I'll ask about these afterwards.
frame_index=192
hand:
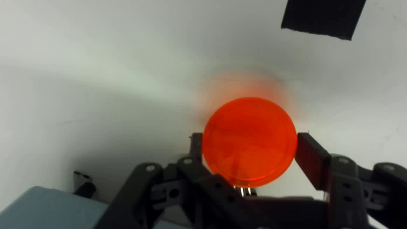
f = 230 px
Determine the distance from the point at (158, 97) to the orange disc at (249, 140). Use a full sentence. The segment joining the point at (158, 97) and the orange disc at (249, 140) has a length of 83 mm.
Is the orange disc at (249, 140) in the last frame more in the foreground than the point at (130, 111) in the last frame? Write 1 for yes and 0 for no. 1
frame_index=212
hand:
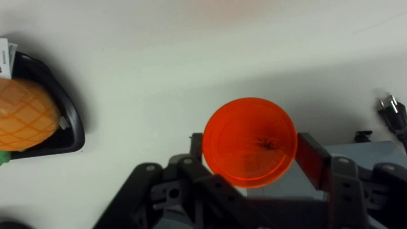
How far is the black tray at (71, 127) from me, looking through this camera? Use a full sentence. The z-distance from the camera to the black tray at (71, 127) is 328 mm.
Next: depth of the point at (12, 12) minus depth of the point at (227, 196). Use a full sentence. The distance from the camera to the point at (12, 12) minus the distance to the point at (227, 196) comes out to 186 mm.
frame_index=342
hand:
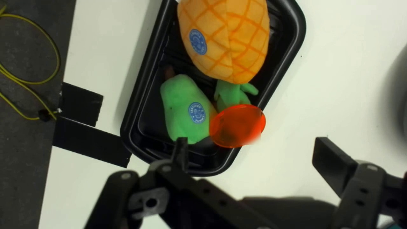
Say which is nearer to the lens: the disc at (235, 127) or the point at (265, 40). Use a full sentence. Of the disc at (235, 127) and the point at (265, 40), the shallower in depth is the point at (265, 40).
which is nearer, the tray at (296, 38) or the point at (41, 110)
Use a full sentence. Comparing the tray at (296, 38) and the point at (41, 110), the smaller distance from the camera belongs to the tray at (296, 38).
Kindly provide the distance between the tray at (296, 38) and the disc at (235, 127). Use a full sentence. The disc at (235, 127) lies at a distance from the tray at (296, 38) of about 117 mm.
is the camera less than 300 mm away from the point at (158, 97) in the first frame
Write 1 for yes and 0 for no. 1
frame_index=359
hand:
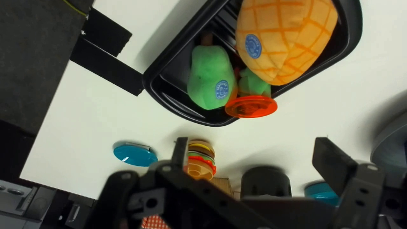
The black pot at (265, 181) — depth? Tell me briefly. The depth of the black pot at (265, 181) is 514 mm.
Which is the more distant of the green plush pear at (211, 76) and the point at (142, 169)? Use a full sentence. Comparing the point at (142, 169) and the green plush pear at (211, 76), the more distant object is the point at (142, 169).
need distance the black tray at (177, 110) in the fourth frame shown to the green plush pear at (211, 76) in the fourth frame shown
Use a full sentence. Between the black tray at (177, 110) in the fourth frame shown and the green plush pear at (211, 76) in the fourth frame shown, the distance is 113 mm.
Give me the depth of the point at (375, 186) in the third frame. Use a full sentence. Along the camera's viewing axis, the point at (375, 186) in the third frame is 95 mm out.
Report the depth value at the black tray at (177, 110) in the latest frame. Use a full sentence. From the lens, the black tray at (177, 110) in the latest frame is about 365 mm away.
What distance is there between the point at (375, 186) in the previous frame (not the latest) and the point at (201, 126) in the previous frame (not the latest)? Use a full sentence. The distance from the point at (375, 186) in the previous frame (not the latest) to the point at (201, 126) in the previous frame (not the latest) is 177 mm.
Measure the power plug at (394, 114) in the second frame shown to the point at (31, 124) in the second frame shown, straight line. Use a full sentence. The power plug at (394, 114) in the second frame shown and the point at (31, 124) in the second frame shown are 436 mm apart.
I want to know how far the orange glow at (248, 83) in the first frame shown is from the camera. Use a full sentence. The orange glow at (248, 83) in the first frame shown sits 182 mm from the camera.
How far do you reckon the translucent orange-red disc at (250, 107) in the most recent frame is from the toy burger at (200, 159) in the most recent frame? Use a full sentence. The Euclidean distance from the translucent orange-red disc at (250, 107) in the most recent frame to the toy burger at (200, 159) in the most recent frame measures 196 mm.
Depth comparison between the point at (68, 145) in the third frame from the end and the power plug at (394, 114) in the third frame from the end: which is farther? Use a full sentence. Comparing how far the point at (68, 145) in the third frame from the end and the power plug at (394, 114) in the third frame from the end are from the camera, the farther is the point at (68, 145) in the third frame from the end.
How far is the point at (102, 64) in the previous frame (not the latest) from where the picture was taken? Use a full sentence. The photo places the point at (102, 64) in the previous frame (not the latest) at a depth of 281 mm.
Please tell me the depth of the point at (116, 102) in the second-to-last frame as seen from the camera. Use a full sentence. The photo places the point at (116, 102) in the second-to-last frame at a depth of 304 mm.
